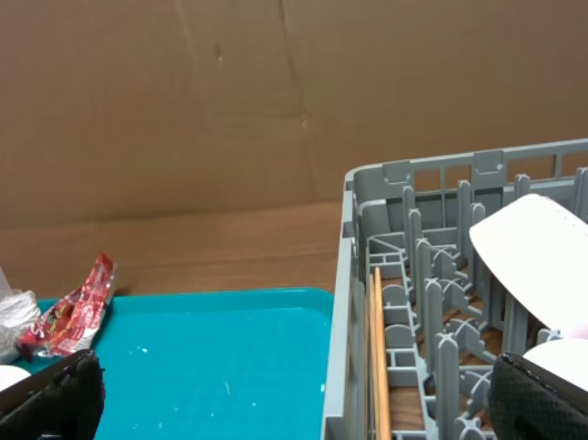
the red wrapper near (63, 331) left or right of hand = left
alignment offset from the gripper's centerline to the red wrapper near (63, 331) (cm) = 24 left, 21 down
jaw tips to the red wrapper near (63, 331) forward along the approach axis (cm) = 26
